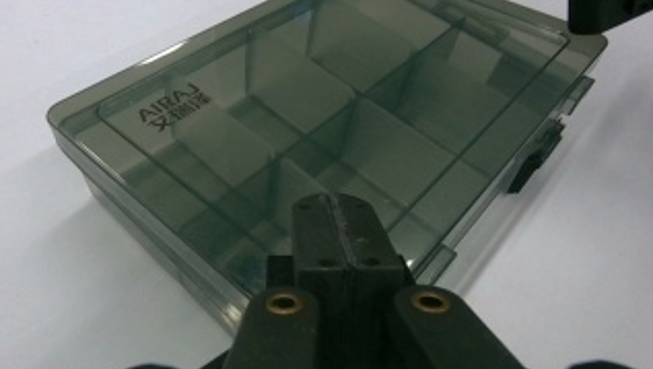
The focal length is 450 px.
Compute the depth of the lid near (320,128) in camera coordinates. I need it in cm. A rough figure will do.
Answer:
roughly 18 cm
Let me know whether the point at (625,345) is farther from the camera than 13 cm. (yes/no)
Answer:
yes
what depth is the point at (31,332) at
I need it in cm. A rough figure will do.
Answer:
roughly 15 cm
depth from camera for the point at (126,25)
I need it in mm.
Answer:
roughly 261 mm
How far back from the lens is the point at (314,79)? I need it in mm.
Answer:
roughly 200 mm
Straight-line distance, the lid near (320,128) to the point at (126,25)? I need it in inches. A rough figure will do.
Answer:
roughly 6 in
